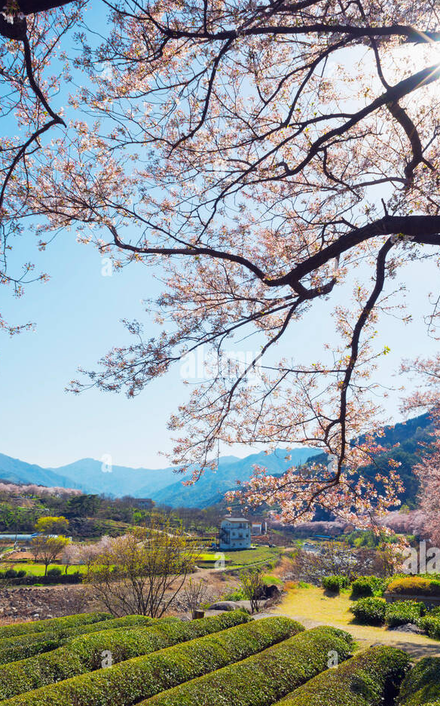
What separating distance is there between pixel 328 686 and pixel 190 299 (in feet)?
21.8

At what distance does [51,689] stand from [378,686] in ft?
18.6

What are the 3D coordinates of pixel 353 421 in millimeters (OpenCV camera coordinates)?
(2193, 1154, 7131)

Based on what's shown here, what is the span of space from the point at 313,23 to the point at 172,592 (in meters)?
32.0

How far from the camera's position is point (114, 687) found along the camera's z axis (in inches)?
283

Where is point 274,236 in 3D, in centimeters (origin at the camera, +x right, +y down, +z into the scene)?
(88, -182, 735)

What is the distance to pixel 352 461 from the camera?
673 cm

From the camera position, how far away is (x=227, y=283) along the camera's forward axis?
6999mm

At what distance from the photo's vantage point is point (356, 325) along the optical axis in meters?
5.57

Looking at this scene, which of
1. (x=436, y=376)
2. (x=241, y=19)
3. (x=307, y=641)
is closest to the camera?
(x=241, y=19)

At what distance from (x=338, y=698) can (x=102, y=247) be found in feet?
25.0

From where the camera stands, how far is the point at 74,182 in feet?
20.2

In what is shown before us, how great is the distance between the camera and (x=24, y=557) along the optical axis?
53.3 meters

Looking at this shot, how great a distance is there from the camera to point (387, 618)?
12.3m

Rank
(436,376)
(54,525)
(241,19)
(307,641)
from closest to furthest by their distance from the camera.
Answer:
(241,19)
(307,641)
(436,376)
(54,525)

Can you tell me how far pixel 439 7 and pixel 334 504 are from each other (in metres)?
6.24

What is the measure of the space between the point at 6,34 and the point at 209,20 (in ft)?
8.05

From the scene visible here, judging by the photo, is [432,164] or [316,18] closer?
[316,18]

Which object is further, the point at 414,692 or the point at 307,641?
the point at 307,641

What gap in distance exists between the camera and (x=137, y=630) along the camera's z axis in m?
10.0

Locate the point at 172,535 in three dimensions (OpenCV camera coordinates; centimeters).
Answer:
(-206, 804, 1851)

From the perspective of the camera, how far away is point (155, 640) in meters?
9.76

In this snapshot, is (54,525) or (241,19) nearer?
(241,19)
